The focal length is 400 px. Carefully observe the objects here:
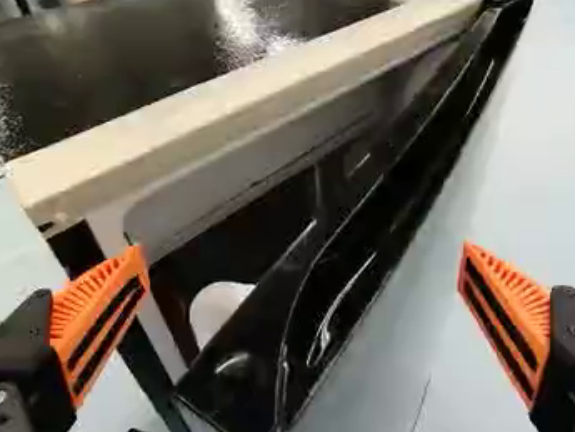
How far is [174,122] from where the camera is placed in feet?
0.739

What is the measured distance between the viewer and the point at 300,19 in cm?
34.9

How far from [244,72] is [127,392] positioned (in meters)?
0.874

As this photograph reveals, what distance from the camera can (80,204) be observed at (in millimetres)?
203

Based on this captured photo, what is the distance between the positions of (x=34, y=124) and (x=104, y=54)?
112 millimetres

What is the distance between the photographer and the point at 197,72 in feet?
0.918

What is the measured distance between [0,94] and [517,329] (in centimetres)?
34.4

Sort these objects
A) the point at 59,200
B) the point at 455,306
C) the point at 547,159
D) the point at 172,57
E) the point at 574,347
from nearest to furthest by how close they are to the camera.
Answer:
the point at 574,347 < the point at 59,200 < the point at 172,57 < the point at 455,306 < the point at 547,159

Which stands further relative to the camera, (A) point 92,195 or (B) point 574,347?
(A) point 92,195

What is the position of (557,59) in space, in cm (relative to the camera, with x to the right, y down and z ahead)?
(143.0, -82.8, 197.0)

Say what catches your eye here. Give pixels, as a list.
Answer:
- fridge door (325,311)

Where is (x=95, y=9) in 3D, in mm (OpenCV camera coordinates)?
(-220, -237, 436)

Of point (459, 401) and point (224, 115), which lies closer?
point (224, 115)

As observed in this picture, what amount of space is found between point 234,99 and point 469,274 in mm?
162

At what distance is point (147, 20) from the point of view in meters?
0.381

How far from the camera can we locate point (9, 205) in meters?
1.455

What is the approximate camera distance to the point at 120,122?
23.1cm

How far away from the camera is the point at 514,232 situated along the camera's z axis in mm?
1145
